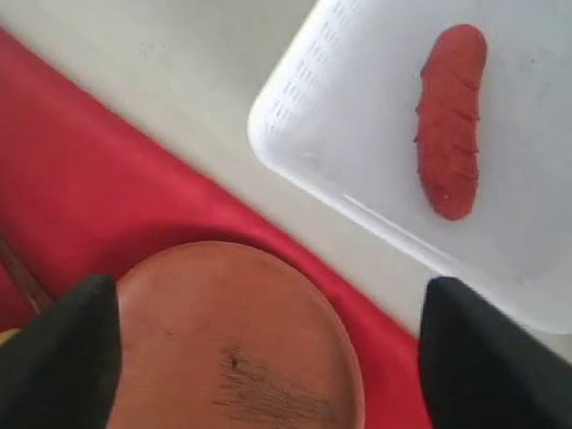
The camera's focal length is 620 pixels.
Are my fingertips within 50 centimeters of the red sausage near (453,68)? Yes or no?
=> yes
